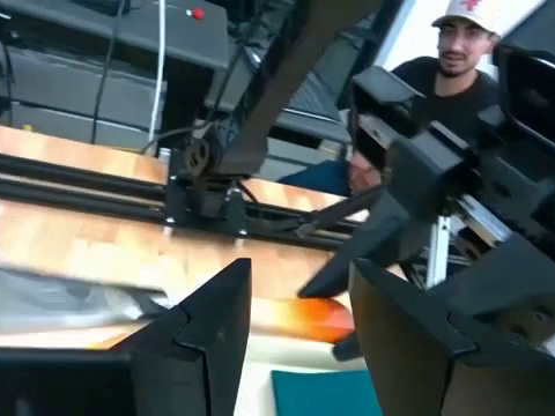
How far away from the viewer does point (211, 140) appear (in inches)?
18.68

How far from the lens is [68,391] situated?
3.5cm

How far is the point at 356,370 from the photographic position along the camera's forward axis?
45.3 centimetres

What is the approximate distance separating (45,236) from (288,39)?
1.209ft

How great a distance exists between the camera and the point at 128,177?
1.919ft

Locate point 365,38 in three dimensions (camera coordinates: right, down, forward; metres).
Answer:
(0.653, -1.260, 2.833)

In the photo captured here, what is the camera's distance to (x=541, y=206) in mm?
144

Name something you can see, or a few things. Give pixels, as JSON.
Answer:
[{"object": "cap", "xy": [474, 15]}]

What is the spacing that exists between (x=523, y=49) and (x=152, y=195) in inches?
20.52

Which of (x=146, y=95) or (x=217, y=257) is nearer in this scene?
(x=217, y=257)

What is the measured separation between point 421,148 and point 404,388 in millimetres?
117

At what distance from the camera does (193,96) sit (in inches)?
32.53

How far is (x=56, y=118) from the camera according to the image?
2106 mm

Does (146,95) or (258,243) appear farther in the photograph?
(146,95)

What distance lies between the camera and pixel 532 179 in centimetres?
14.4

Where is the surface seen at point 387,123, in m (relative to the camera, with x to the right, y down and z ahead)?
(0.056, -0.043, 0.194)

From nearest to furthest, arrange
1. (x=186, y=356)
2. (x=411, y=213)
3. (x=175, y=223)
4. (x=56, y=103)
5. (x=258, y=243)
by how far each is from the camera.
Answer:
(x=186, y=356)
(x=411, y=213)
(x=175, y=223)
(x=258, y=243)
(x=56, y=103)

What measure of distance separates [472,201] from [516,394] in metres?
0.134
